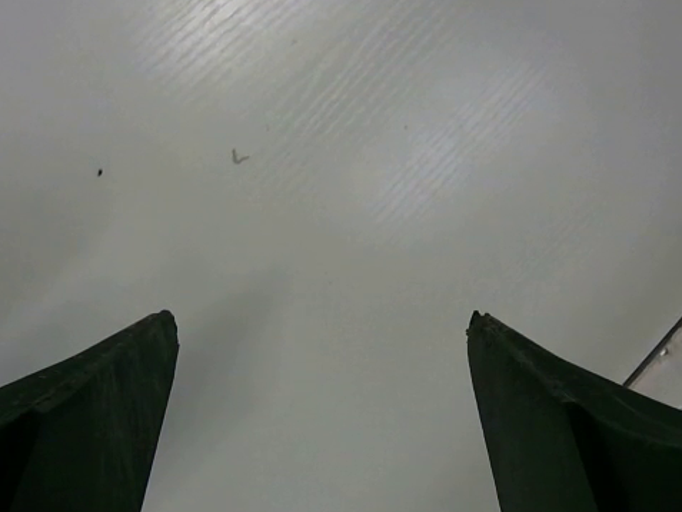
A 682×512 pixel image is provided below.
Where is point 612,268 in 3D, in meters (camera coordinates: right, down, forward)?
(0.175, 0.008, 0.358)

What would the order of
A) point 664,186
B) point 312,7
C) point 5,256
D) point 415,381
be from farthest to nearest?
point 664,186, point 415,381, point 312,7, point 5,256

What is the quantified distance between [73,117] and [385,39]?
0.473 ft

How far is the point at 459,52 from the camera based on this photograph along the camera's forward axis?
0.932ft

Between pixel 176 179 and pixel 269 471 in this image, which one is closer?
pixel 176 179

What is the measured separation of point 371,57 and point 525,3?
0.305ft

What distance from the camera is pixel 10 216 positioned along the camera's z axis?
0.228m

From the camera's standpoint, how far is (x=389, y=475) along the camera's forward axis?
0.332 meters

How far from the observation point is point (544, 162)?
319 millimetres

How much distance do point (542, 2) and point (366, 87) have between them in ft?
0.364

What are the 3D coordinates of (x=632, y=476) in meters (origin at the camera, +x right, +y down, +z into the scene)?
(0.035, 0.026, 0.065)

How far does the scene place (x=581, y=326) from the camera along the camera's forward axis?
36.0 cm

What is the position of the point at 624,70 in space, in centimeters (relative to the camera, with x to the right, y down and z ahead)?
(16.6, -10.8, 32.5)

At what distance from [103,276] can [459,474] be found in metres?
0.245

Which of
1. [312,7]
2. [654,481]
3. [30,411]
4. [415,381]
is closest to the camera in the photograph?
[654,481]

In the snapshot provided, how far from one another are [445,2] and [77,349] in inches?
9.41

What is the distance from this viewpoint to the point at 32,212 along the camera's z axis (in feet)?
0.755

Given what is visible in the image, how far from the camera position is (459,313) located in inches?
12.70

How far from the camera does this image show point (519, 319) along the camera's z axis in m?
0.340

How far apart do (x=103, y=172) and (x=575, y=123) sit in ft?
0.831

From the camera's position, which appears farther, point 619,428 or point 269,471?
point 269,471

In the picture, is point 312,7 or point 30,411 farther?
point 312,7

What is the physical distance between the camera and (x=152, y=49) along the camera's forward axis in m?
0.232
